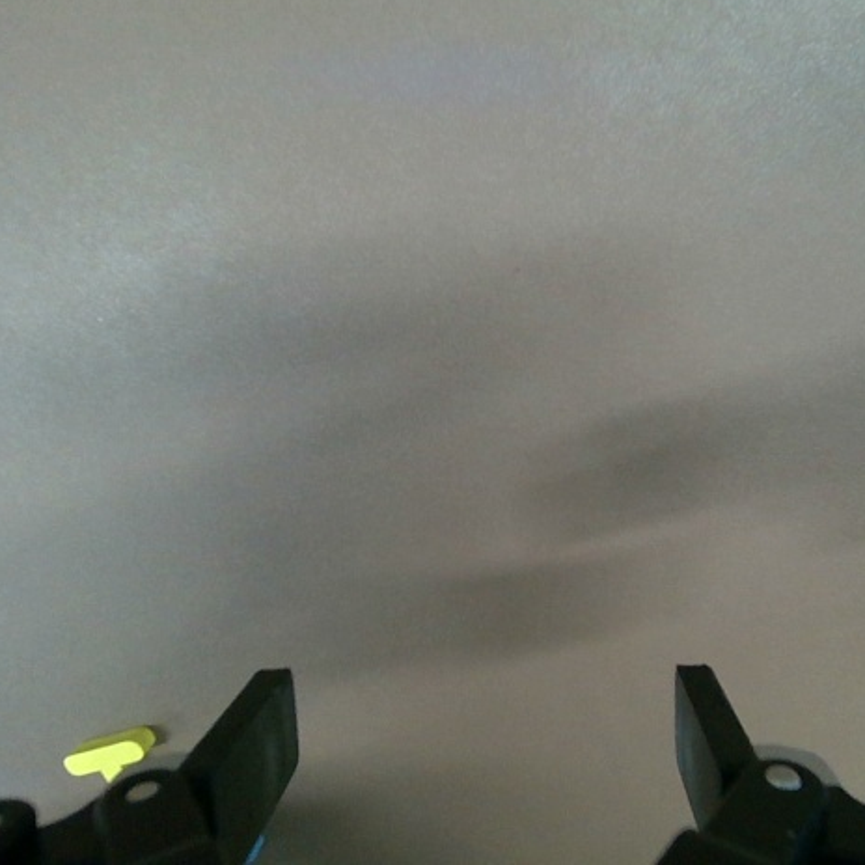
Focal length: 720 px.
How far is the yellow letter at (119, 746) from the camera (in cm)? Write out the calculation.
True span ≈ 3.1 cm
Edge pixels: (76, 776), (149, 727)
Apparent span = √((149 - 76)² + (776 - 727)²) = 88 px
Depth = focal length · true span / apparent span = 720 · 3.1 / 88 = 25.4 cm
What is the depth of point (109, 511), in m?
0.232
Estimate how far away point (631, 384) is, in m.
0.208
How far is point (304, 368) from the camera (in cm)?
21.2
